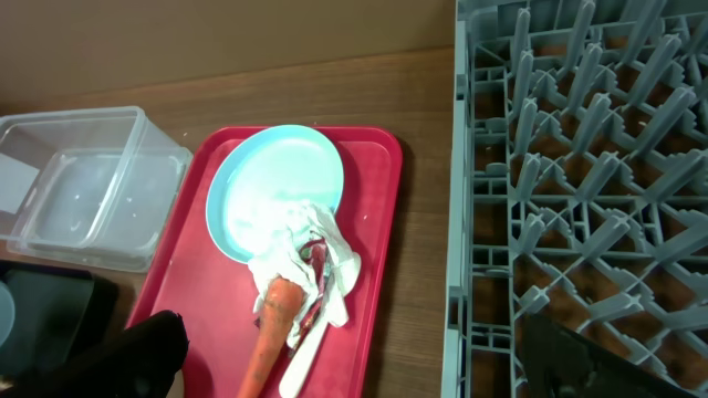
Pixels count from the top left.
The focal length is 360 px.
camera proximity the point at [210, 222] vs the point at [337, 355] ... the point at [337, 355]
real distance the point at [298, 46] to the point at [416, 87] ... 180 millimetres
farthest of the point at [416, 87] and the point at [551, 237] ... the point at [416, 87]
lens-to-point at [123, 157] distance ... 415 millimetres
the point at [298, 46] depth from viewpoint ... 504 millimetres
